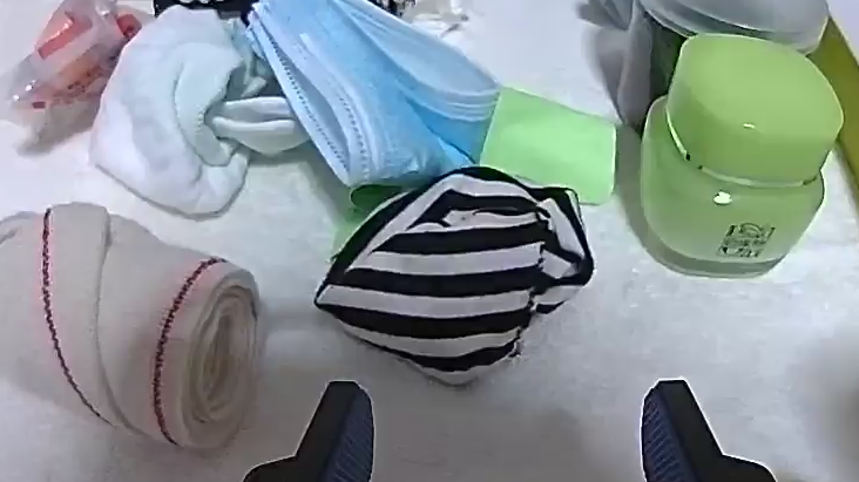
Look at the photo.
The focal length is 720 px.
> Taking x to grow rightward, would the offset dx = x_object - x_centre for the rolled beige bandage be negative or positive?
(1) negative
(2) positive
1
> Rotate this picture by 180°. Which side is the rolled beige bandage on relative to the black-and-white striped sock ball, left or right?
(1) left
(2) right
2
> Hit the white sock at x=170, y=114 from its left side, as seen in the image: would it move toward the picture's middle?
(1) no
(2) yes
2
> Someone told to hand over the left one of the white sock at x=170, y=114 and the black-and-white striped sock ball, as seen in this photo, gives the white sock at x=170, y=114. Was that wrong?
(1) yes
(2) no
2
